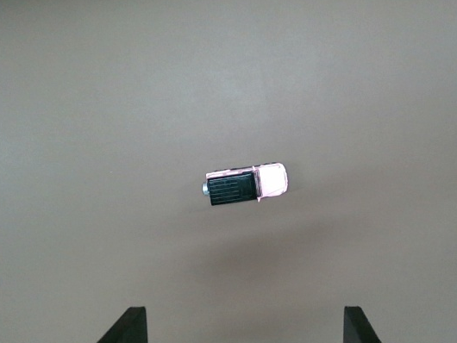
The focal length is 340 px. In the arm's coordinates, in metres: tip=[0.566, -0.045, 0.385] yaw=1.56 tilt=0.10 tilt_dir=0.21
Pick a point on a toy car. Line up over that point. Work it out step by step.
Toy car: pixel (258, 183)
Spot straight below the gripper: (255, 186)
Error right in the picture ≈ 0.005 m
Error up in the picture ≈ 0.002 m
Picture right, in the arm's axes = (cos(yaw), sin(yaw)) = (cos(1.56), sin(1.56)) = (0.011, 1.000)
Picture up, in the arm's axes = (-sin(yaw), cos(yaw)) = (-1.000, 0.011)
Move = error right × picture right + error up × picture up = 0.005 × (0.011, 1.000) + 0.002 × (-1.000, 0.011) = (-0.002, 0.005) m
New position = tip + move = (0.566, -0.045) + (-0.002, 0.005) = (0.564, -0.040) m
Length of the move = √((-0.002)² + 0.005²) = 0.005 m
Lined up before the move (within 0.02 m)? 0.005 < 0.02, so yes
